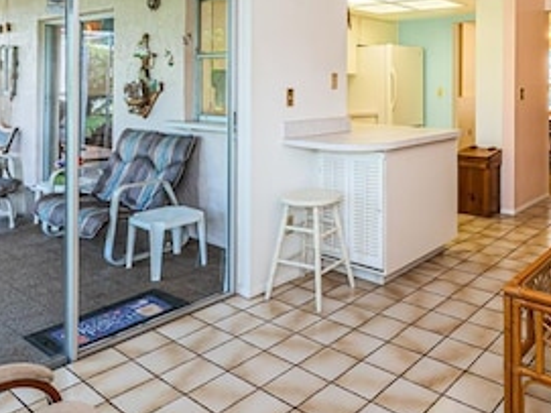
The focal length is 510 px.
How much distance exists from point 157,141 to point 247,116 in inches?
31.2

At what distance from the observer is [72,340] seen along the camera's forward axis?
2.81 m

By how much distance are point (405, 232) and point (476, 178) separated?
71.4 inches

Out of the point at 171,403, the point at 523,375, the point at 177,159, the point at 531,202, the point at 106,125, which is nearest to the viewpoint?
the point at 523,375

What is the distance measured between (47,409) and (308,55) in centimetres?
259

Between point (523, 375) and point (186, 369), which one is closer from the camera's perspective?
point (523, 375)

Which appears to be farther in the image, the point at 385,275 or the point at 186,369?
the point at 385,275

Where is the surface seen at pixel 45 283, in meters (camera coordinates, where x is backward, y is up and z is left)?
(-3.48, -0.43, 1.32)

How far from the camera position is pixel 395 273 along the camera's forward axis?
11.5 feet

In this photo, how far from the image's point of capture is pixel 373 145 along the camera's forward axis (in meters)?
3.08

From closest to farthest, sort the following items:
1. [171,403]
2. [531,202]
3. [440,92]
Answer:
1. [171,403]
2. [531,202]
3. [440,92]

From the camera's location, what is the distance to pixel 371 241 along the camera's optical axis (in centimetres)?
337

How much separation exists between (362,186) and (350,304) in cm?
75

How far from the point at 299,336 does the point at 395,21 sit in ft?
20.8

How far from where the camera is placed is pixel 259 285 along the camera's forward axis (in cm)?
345

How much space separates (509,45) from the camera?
4607mm

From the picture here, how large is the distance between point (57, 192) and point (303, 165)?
58.2 inches

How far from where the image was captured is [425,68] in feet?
25.2

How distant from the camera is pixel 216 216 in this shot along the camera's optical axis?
3.87 metres

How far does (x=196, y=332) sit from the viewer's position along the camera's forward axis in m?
3.01

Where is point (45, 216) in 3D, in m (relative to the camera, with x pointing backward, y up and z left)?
(-3.12, -0.02, 1.21)

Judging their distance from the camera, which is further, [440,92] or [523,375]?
[440,92]

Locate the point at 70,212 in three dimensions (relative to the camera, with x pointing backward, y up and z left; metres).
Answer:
(-2.75, 0.00, 0.96)
